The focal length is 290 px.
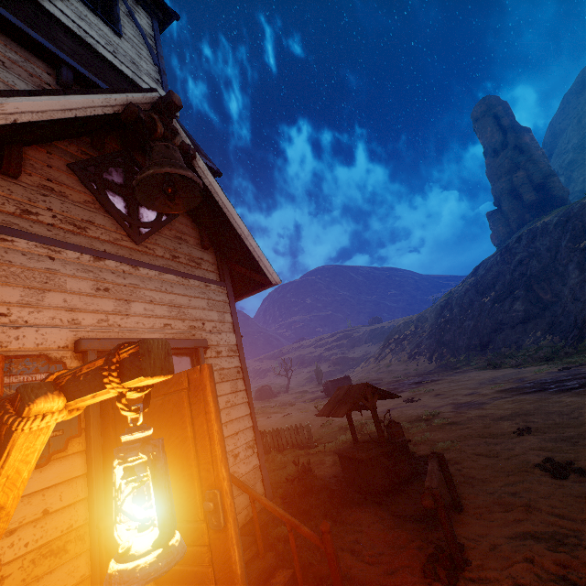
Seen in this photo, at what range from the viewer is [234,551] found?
7.27 feet

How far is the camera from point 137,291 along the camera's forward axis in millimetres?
4188

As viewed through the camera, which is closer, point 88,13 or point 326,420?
point 88,13

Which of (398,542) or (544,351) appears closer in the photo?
(398,542)

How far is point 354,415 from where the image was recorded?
17.4 m

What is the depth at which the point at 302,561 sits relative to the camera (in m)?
4.69

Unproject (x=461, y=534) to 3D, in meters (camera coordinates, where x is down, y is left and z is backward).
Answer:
(3.71, -2.58, -4.51)

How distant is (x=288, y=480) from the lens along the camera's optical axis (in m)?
8.59

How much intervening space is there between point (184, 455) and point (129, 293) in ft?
8.00

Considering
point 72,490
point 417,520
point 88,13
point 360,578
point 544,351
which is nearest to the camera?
point 72,490

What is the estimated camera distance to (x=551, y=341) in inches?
931

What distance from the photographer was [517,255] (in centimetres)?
3569

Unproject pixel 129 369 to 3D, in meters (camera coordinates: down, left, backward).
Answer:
(0.27, 0.57, -1.03)

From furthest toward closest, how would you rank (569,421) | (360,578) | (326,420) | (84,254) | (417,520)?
1. (326,420)
2. (569,421)
3. (417,520)
4. (360,578)
5. (84,254)

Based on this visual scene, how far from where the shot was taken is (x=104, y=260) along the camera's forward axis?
3908mm

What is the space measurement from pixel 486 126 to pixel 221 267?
6700 cm

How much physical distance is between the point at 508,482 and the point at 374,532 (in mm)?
2867

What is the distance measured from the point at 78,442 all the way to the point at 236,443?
7.96 feet

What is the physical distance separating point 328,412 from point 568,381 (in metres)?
11.5

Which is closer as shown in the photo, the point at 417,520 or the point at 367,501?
the point at 417,520

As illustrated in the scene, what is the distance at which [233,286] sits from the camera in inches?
262

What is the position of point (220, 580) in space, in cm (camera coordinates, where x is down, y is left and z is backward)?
(220, 56, -224)

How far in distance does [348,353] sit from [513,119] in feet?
190
